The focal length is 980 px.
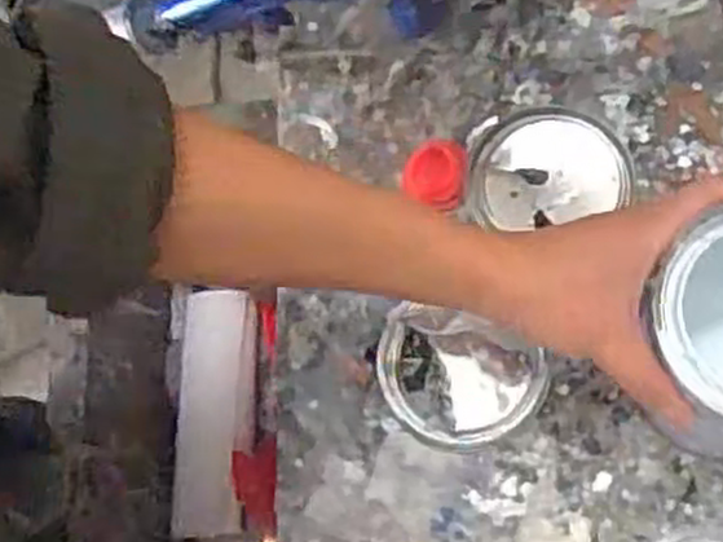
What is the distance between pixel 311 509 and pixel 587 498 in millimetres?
156

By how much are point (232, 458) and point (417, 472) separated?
248 mm

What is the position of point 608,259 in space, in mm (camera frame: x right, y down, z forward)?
(113, -5, 439)

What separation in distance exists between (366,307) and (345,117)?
12.6 cm

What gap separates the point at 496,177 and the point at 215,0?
0.199 m

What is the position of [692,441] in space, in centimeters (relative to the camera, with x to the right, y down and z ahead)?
(18.3, 9.5, 52.7)

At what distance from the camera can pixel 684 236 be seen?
0.440 metres

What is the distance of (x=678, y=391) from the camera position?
1.423 feet

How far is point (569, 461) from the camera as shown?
21.54 inches

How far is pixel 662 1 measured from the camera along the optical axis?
61.8 cm

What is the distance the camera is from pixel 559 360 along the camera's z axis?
0.565 meters

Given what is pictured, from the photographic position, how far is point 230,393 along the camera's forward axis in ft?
2.708

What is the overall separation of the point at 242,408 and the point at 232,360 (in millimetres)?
40

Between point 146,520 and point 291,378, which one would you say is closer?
point 291,378

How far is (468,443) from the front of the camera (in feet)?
1.842

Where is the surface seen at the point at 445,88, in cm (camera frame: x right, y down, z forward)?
(5.3, -11.5, 61.9)

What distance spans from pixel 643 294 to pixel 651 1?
271 millimetres

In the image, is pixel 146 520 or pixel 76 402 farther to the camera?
pixel 146 520

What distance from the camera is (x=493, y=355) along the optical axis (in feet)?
1.857

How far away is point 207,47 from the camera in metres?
0.638

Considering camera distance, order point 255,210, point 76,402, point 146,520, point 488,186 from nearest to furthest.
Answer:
1. point 255,210
2. point 488,186
3. point 76,402
4. point 146,520

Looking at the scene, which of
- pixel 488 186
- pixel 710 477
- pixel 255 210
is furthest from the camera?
pixel 488 186

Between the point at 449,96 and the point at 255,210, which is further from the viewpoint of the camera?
the point at 449,96
